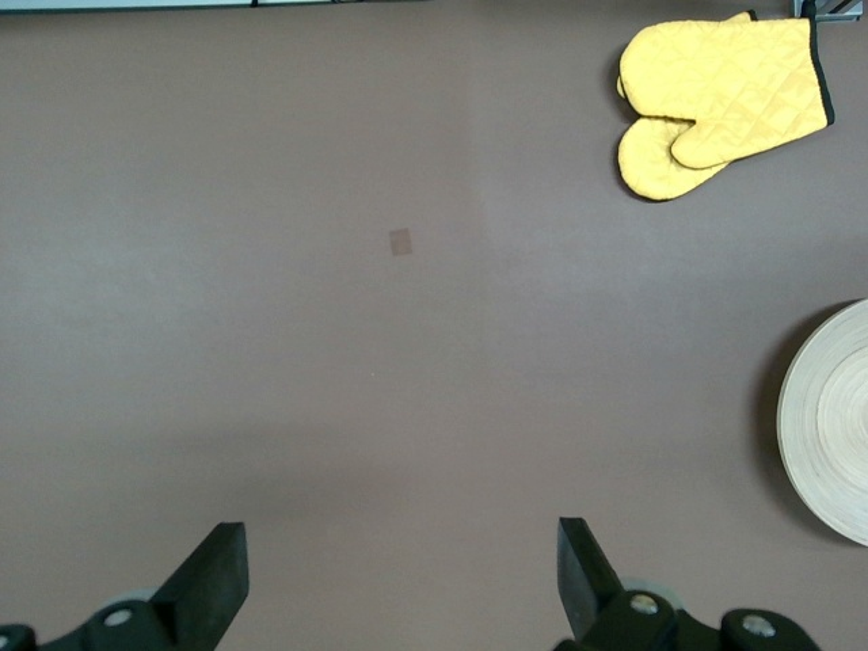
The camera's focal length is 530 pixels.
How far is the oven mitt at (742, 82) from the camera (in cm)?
60.5
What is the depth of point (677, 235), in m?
0.617
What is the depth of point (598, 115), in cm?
61.5
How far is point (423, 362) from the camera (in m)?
0.617
